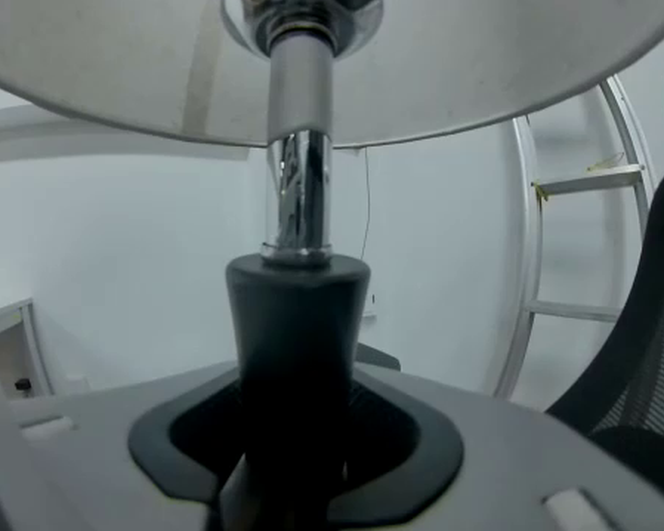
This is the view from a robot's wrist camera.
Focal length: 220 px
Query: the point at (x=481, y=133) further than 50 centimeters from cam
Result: yes
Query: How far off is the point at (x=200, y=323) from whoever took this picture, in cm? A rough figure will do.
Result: The camera is separated from the point at (x=200, y=323) by 84 centimeters.
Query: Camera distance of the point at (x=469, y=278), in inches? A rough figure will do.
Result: The estimated depth of the point at (x=469, y=278) from the camera is 36 inches.
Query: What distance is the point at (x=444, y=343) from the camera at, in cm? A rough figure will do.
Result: The point at (x=444, y=343) sits 102 centimeters from the camera.
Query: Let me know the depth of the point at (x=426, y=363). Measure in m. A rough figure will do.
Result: The point at (x=426, y=363) lies at roughly 1.09 meters from the camera.
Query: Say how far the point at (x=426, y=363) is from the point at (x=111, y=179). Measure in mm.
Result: The Euclidean distance from the point at (x=426, y=363) to the point at (x=111, y=179) measures 1643 millimeters.
